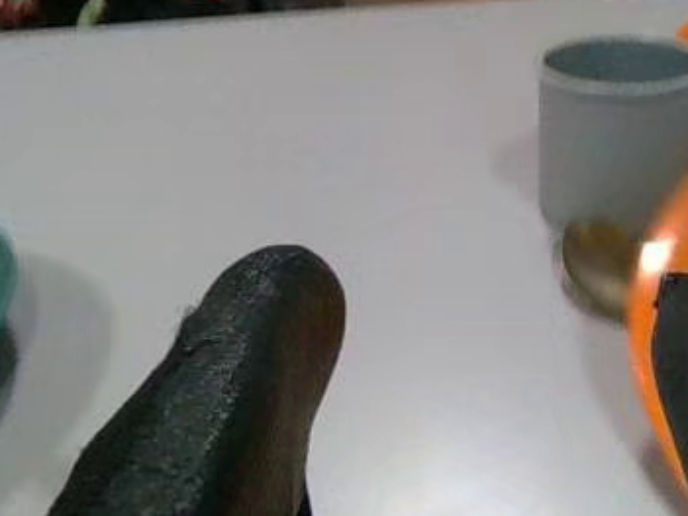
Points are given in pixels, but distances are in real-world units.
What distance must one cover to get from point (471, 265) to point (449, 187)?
82mm

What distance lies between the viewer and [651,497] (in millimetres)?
252

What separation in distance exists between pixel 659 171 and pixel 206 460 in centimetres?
35.5

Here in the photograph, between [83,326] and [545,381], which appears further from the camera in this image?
[83,326]

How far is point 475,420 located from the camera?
11.46 inches

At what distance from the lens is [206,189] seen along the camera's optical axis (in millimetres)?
482

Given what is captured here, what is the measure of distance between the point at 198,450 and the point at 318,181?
0.411m

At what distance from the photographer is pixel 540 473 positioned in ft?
0.876

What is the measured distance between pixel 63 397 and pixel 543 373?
0.622 ft

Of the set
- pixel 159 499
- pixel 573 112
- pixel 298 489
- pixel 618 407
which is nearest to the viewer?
pixel 159 499

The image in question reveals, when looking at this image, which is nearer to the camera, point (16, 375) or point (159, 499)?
point (159, 499)

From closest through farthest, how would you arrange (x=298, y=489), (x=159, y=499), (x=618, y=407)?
(x=159, y=499) < (x=298, y=489) < (x=618, y=407)

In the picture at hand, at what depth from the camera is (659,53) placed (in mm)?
391

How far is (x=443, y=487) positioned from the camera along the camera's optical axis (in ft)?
0.880

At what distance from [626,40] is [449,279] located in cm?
16.0

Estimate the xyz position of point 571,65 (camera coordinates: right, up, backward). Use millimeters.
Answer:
(123, 104, -421)

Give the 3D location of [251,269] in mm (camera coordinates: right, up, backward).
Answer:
(-10, -1, -93)

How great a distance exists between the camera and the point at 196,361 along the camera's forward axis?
0.247ft

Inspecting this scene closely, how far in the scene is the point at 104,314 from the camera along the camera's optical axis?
38.0cm

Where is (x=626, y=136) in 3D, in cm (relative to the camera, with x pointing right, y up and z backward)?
(13.2, 5.7, -36.4)

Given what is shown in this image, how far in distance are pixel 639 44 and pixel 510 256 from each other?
13.2cm

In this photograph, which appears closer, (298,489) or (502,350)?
(298,489)

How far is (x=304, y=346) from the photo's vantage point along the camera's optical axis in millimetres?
88
